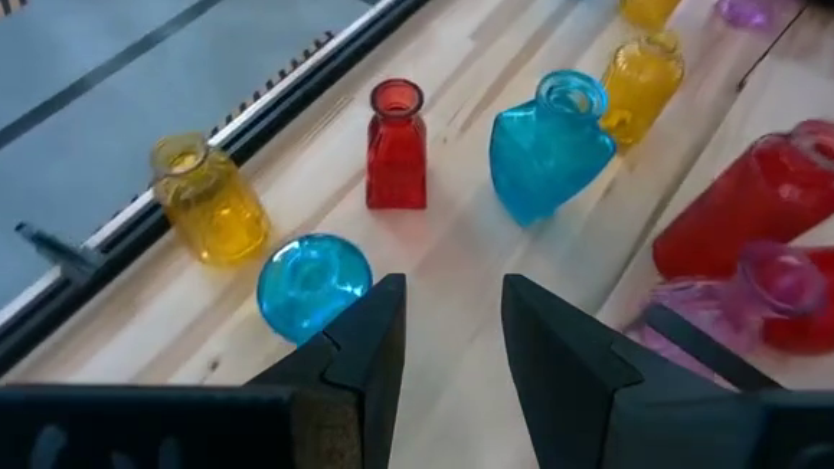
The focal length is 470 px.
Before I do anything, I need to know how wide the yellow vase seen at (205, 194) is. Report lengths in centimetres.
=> 5.3 centimetres
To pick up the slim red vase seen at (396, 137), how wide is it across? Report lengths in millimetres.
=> 42 millimetres
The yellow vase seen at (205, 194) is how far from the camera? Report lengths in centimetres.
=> 30.5 centimetres
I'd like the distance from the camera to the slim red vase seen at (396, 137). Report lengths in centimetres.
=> 33.6 centimetres
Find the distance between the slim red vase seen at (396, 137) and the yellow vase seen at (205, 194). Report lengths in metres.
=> 0.135 metres
